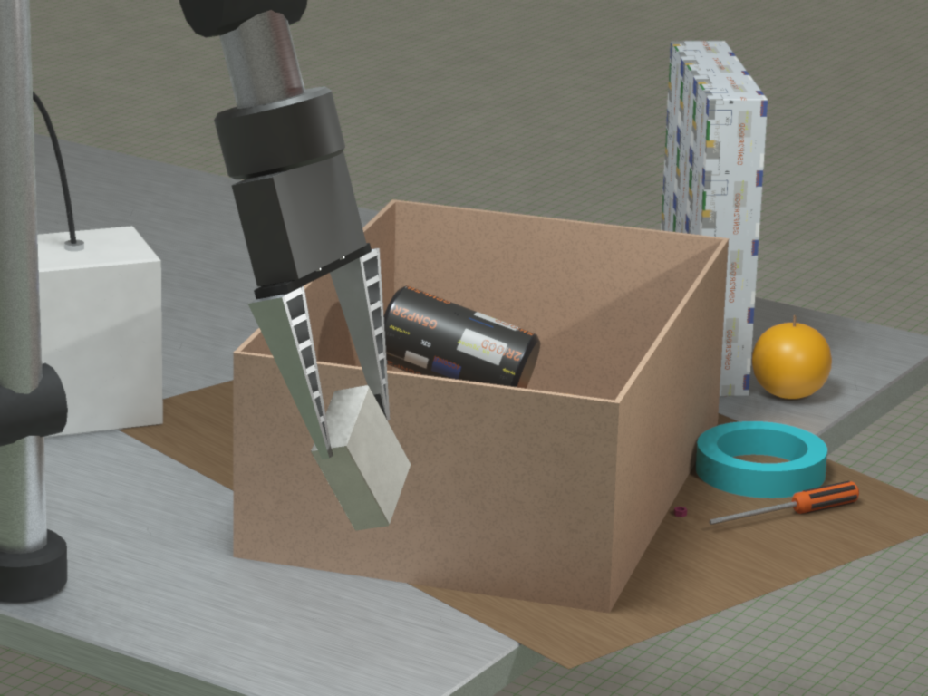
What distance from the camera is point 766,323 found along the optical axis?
2.851 metres

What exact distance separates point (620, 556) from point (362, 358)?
0.470 meters

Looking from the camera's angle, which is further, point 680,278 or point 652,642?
point 652,642

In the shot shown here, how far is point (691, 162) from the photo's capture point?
104.61 inches

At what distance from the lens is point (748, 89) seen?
2.602 metres

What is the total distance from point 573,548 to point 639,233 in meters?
0.416

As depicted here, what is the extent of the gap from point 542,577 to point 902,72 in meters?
4.311

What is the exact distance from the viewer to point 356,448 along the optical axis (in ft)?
5.895

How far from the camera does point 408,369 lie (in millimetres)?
2426

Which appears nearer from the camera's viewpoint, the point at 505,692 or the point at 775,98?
the point at 505,692

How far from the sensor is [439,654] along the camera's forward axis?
217.8 cm

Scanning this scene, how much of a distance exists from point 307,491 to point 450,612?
147 millimetres

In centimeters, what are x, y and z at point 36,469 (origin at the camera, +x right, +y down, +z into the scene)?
(-31.7, 9.0, 222.4)

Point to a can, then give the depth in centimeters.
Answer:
[456, 342], 240.2 centimeters

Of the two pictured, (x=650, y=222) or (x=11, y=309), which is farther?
(x=650, y=222)

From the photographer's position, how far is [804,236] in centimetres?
535.6

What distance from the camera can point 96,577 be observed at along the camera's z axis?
2.285m

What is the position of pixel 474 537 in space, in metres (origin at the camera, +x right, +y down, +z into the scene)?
(0.008, 0.143, 2.260)
